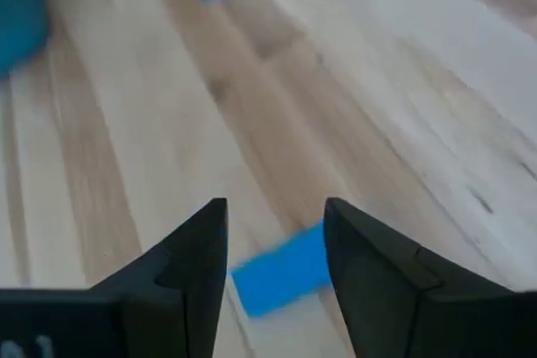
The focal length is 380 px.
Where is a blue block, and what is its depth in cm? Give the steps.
Location: (286, 272)
Edges: (275, 250), (298, 298)
Span in the image = √((298 − 275)² + (298 − 250)²) = 53 px
Physical span ≈ 2.7 cm
Distance = focal length × physical span / span in the image = 380 × 2.7 / 53 = 19.4 cm
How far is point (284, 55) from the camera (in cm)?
26.8
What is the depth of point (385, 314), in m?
0.070
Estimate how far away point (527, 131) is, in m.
0.188
